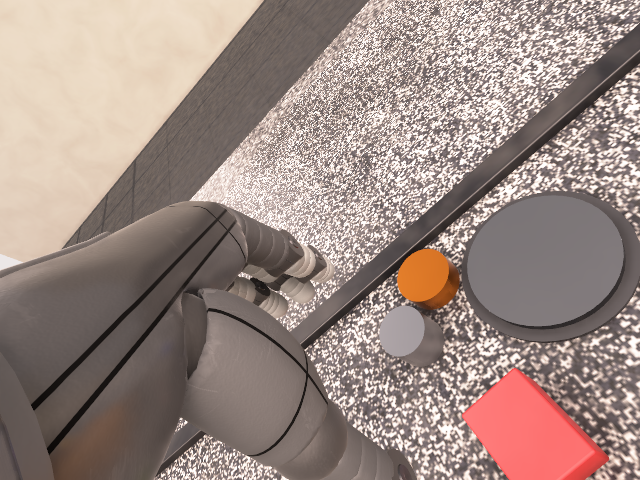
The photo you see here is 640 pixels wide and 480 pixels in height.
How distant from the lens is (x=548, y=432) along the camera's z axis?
0.802 feet

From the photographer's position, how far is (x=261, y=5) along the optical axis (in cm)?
429.2

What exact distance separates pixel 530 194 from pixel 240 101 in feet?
11.156

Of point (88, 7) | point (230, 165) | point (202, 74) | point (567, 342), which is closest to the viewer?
point (567, 342)

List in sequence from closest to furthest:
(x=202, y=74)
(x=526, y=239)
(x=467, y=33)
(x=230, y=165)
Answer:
1. (x=526, y=239)
2. (x=467, y=33)
3. (x=230, y=165)
4. (x=202, y=74)

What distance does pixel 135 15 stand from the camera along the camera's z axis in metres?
4.056

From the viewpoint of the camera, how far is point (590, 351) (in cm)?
28.3

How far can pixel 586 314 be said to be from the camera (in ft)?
0.938

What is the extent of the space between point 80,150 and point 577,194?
5343mm

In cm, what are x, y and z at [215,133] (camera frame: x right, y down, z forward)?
(-89.5, -91.2, 350.9)

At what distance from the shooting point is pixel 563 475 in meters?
0.231

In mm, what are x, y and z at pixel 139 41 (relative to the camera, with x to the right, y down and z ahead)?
(-1850, -2035, 4201)

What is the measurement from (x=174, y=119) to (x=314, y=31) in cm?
216.2

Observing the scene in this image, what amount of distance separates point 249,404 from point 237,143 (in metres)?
3.183

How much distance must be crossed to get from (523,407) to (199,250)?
0.825ft

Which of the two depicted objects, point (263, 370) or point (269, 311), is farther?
point (269, 311)

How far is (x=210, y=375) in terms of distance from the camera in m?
0.072

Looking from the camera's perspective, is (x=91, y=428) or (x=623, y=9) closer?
(x=91, y=428)

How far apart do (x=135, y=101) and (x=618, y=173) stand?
5016mm

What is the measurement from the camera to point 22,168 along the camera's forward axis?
461.2 centimetres

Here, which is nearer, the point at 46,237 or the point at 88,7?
the point at 88,7

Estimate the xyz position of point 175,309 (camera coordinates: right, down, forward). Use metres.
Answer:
(-0.025, 0.012, 0.071)

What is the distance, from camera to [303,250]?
0.521ft
